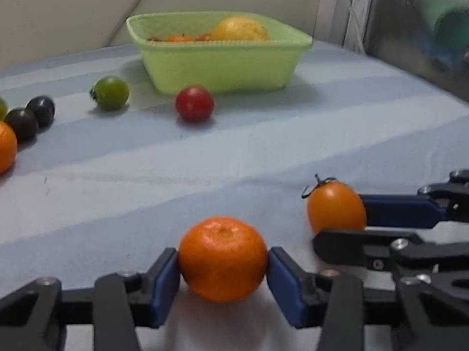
> More than 0.6 inches wide: is that true of the dark tomato near [193, 101]?
Yes.
> Please work out how wide the orange near [220, 253] is.
About 1.3 inches.
> How far into the scene is the green basket, counting from the camera?
About 12.6 inches.
